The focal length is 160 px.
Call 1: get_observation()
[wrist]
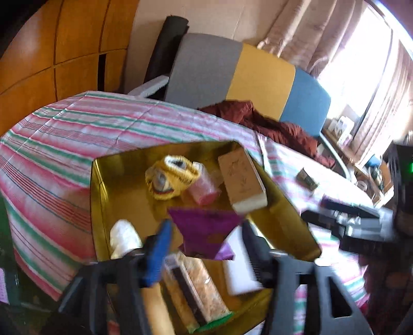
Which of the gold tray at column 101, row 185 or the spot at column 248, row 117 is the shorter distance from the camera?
Closer: the gold tray at column 101, row 185
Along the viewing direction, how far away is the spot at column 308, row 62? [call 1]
About 73.2cm from the camera.
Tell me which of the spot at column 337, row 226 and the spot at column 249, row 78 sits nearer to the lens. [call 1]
The spot at column 337, row 226 is closer.
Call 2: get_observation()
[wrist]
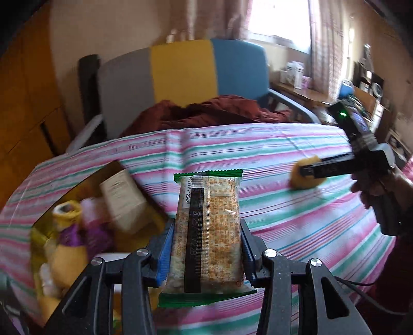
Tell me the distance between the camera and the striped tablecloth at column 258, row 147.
Roughly 38.7cm.
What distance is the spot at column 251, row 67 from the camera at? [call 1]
Roughly 76.6cm from the viewpoint.
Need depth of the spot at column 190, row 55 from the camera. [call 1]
Looks like 75.1cm.
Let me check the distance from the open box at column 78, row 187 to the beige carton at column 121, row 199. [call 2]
My estimate is 13.5cm.
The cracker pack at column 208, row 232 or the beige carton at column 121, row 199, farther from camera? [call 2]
Farther: the beige carton
